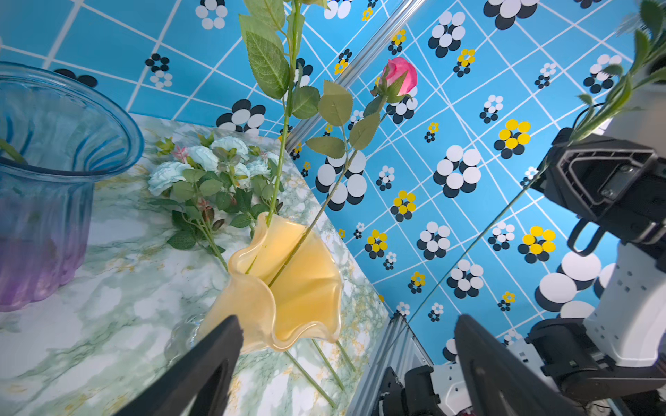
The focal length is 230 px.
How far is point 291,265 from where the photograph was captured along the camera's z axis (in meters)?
0.324

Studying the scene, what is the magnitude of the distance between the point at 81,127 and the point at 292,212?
20.33 inches

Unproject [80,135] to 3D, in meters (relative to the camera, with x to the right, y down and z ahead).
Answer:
(-0.238, -0.051, 0.209)

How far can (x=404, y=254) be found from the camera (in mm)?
818

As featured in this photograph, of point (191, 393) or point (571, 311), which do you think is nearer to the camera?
point (191, 393)

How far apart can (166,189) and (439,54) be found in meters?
0.795

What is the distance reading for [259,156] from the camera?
2.191 ft

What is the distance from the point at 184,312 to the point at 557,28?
1.017 m

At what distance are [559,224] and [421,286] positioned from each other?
424 mm

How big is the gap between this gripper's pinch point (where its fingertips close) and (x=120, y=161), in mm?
234

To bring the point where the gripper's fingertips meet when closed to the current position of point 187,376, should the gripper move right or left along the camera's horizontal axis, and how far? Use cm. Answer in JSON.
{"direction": "left", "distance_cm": 4.7}

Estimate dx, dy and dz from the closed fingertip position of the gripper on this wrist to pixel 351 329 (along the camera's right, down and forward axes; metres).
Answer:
(0.020, 0.277, 0.513)

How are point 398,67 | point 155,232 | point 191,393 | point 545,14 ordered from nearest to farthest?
1. point 191,393
2. point 398,67
3. point 155,232
4. point 545,14

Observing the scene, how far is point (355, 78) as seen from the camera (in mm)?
824

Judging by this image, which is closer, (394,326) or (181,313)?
(181,313)

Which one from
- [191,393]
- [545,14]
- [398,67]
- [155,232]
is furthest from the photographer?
[545,14]

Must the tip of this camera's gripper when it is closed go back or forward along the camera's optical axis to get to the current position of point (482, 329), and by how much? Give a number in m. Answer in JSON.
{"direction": "back", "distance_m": 0.017}

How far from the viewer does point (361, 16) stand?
66.1 cm

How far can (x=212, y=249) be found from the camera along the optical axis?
0.440m

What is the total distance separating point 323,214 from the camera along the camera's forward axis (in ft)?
2.792

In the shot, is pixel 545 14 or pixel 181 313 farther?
pixel 545 14

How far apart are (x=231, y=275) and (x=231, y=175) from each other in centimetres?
36.5

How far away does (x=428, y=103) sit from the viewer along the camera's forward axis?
746 millimetres

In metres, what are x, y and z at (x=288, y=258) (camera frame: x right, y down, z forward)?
(-0.077, 0.081, 0.319)

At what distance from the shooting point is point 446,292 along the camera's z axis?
2.556 ft

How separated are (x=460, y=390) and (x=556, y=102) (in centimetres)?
69.5

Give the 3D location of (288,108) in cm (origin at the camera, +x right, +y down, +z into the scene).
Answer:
(-6.4, -9.3, 26.6)
